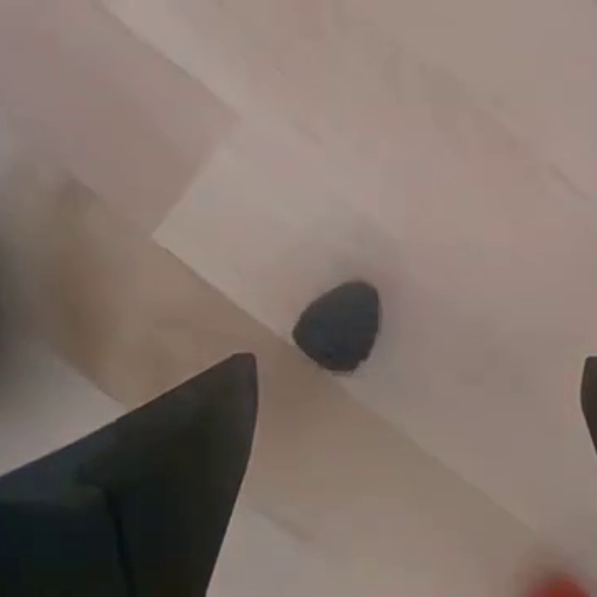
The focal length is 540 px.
Q1. What's the grasp width for the dark berry? Measure in centimetres. Roughly is fine. Use a full sentence.
A1. The width across the dark berry works out to 3 cm.

Q2. What's the camera's distance to the dark berry? Measure in centimetres. Roughly is fine. Use a full sentence.
A2. From the lens, the dark berry is about 16 cm away.

